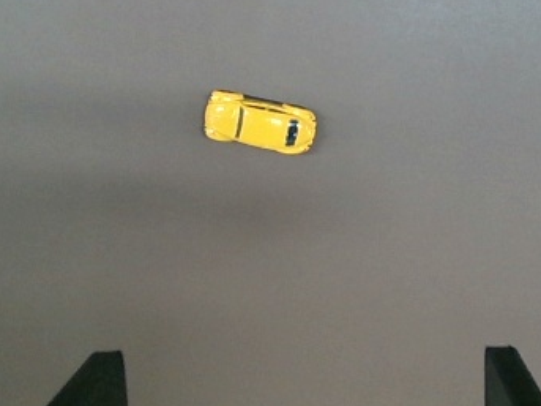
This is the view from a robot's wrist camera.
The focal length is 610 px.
How far is the yellow beetle car seen at column 261, row 124 from where the fingertips are (centimeters)? Just the number.
Answer: 40.5
